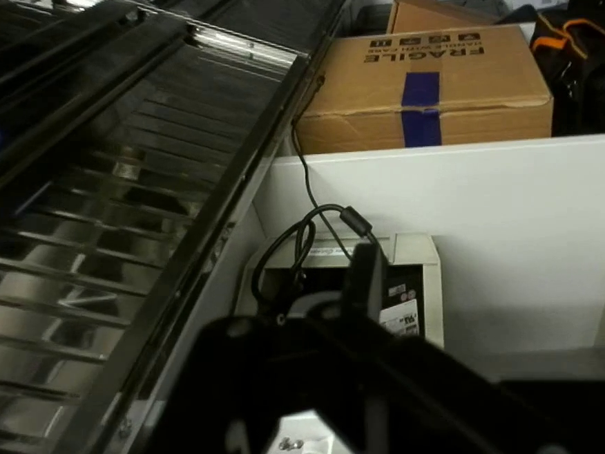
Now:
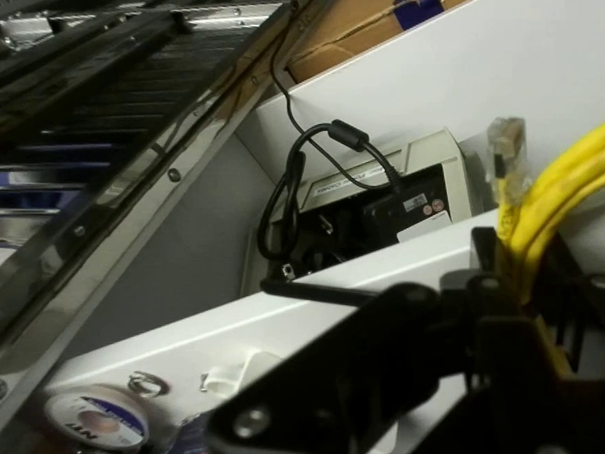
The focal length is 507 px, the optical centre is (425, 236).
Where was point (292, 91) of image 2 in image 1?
[310, 162]
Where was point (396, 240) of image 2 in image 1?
[378, 317]
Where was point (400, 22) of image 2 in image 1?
[402, 121]
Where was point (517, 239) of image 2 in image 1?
hidden
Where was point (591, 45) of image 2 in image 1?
[548, 203]
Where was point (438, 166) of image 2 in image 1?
[420, 265]
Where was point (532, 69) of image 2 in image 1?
[502, 205]
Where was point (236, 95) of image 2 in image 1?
[265, 153]
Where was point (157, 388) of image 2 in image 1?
hidden
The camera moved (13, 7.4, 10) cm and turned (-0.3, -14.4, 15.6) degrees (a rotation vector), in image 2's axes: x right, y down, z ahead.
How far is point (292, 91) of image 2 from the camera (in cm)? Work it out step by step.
Match in image 1: (310, 162)
Lens distortion: small
Corrected for the turn = (310, 162) rotated by (0.3, 14.4, -15.6) degrees = (422, 177)
Parallax in x = 422 - 292 = 130 px
Pixels from centre = 422 - 425 = -3 px
Depth = (focal length · move right - pixels from centre · move ahead) / parallax = (507 · 13 - (-3) · 10) / 130 = (6591 - (-30)) / 130 = 6621 / 130 = 50.9 cm
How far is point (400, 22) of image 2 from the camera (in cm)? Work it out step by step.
Match in image 1: (402, 121)
Lens distortion: small
Corrected for the turn = (402, 121) rotated by (0.3, 14.4, -15.6) degrees = (498, 110)
Parallax in x = 498 - 400 = 98 px
Pixels from centre = 498 - 425 = 73 px
Depth = (focal length · move right - pixels from centre · move ahead) / parallax = (507 · 13 - 73 · 10) / 98 = (6591 - 730) / 98 = 5861 / 98 = 59.8 cm
